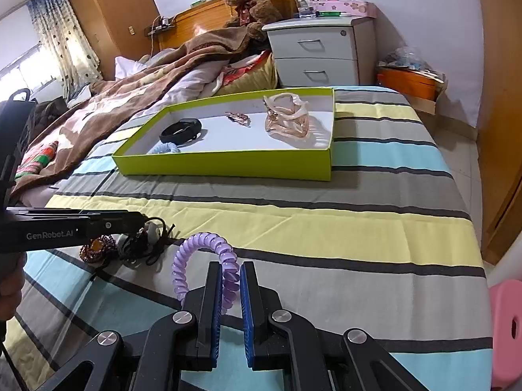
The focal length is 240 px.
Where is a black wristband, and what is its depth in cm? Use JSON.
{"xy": [187, 129], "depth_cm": 31.4}
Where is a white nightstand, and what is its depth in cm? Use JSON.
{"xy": [312, 51], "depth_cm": 79.5}
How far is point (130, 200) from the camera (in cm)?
27.4
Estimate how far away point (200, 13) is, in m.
1.41
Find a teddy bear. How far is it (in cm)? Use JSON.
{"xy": [255, 10], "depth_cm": 88.1}
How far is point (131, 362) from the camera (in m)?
0.06
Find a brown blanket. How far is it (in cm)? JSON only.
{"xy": [110, 115], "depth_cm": 78.8}
